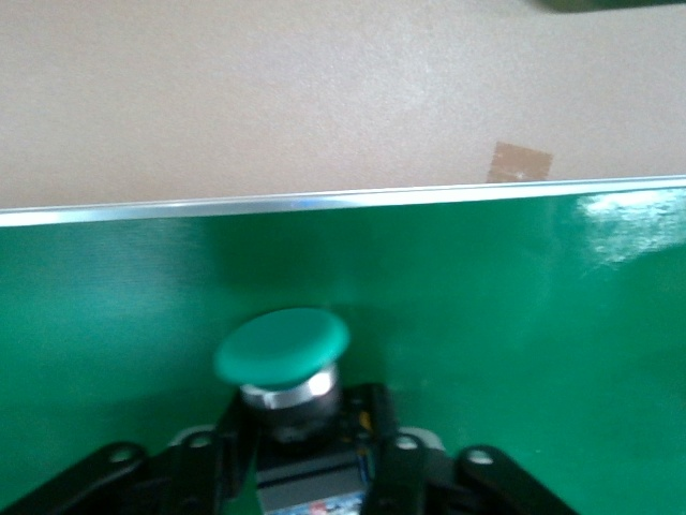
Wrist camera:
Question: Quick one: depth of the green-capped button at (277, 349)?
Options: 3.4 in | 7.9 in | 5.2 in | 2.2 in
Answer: 5.2 in

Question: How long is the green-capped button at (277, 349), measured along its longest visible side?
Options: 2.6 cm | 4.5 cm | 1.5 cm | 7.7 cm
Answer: 4.5 cm

